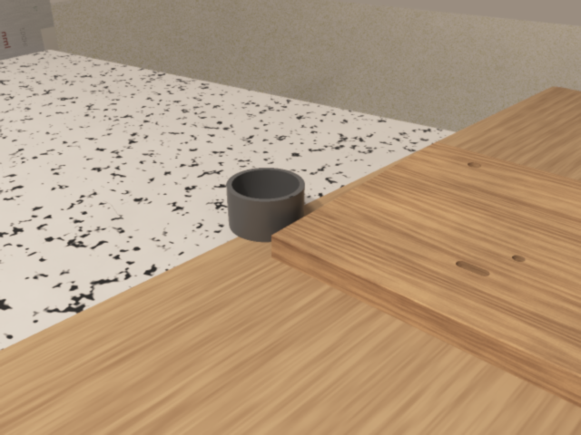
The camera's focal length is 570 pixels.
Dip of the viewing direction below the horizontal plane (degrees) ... 29°
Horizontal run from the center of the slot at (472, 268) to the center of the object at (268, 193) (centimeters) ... 11.7 cm
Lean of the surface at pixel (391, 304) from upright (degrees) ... 0°
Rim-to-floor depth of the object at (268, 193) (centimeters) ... 2.3 cm
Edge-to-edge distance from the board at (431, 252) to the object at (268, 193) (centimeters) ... 0.5 cm
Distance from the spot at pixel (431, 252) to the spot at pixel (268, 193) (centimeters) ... 10.7 cm
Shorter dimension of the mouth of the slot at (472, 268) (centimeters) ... 0.6 cm
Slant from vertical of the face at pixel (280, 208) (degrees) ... 0°
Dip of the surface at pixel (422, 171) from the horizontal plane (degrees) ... 0°
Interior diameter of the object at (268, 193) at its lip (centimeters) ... 3.7 cm
